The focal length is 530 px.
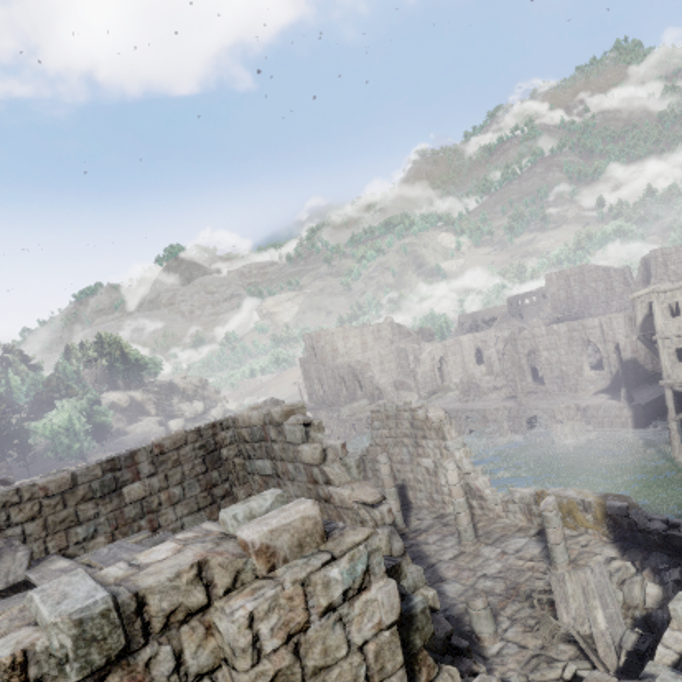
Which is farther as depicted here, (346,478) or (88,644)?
(346,478)

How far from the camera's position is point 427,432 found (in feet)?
73.4

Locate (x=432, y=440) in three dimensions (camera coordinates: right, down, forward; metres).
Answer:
(3.98, 4.36, 22.21)

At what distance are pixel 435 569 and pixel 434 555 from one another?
960 mm

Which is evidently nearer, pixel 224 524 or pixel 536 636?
pixel 224 524

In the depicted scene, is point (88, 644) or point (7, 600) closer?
point (88, 644)

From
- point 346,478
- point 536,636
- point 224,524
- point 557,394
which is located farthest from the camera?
point 557,394

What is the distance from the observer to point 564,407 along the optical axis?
1711 inches

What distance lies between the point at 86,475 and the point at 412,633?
979cm

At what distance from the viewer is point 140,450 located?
12759 millimetres

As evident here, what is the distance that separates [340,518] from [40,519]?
6.28 meters

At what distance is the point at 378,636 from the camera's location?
12.8 ft

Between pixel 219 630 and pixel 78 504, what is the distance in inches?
388

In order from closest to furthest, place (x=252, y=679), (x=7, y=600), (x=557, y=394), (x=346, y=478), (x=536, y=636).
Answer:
(x=252, y=679)
(x=7, y=600)
(x=346, y=478)
(x=536, y=636)
(x=557, y=394)

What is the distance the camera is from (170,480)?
1304 cm

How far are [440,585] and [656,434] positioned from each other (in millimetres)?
27065

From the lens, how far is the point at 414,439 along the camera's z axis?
23129 mm

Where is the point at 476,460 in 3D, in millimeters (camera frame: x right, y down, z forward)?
(11023, 9759, 41277)

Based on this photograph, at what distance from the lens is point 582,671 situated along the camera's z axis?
10405 mm

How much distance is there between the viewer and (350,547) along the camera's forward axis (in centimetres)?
390

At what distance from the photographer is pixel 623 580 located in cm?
1332

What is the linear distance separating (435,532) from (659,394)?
2884 cm

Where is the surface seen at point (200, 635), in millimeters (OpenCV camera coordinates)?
(-915, 1946, 3452)
